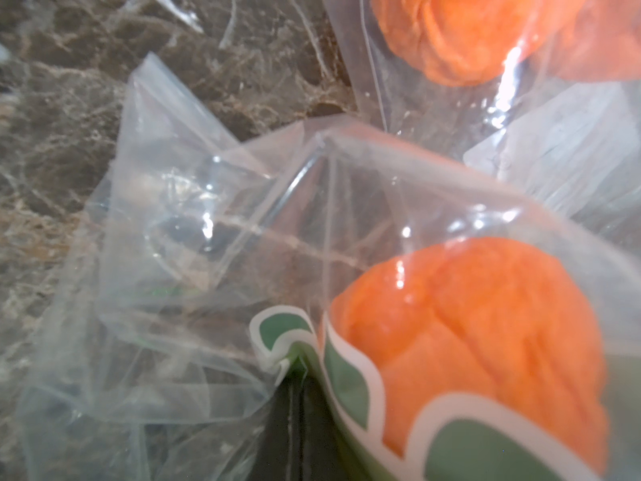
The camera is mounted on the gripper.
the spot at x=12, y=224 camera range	6.9 cm.
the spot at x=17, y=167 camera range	7.0 cm.
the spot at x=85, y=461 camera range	7.4 cm.
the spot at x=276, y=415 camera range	7.5 cm.
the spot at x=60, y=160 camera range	7.4 cm.
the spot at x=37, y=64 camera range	7.2 cm.
